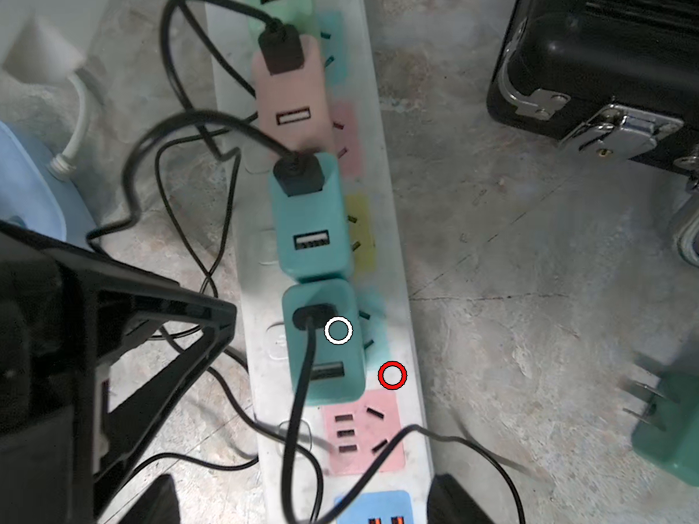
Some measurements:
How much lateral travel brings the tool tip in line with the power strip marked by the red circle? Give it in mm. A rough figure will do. Right by 42 mm.
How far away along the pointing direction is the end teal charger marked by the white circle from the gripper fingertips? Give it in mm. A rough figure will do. 49 mm.
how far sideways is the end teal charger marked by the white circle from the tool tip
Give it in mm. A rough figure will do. Right by 13 mm.
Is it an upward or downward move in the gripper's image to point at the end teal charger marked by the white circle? Up.
